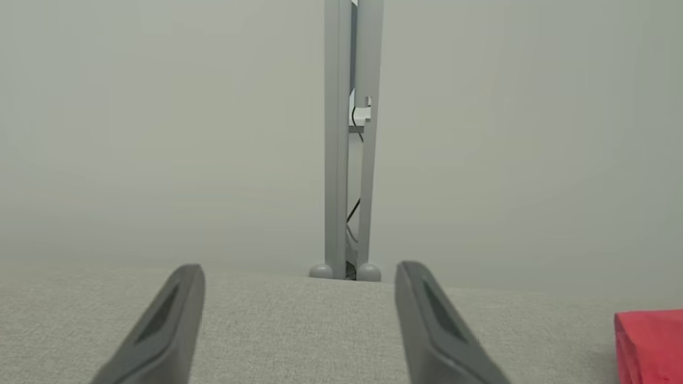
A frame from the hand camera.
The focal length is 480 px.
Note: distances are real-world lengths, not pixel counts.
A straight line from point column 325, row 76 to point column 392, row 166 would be 16 cm long.
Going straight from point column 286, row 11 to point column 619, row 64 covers 43 cm.
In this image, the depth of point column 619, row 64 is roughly 62 cm.
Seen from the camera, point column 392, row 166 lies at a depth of 71 cm.
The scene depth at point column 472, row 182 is 70 cm.
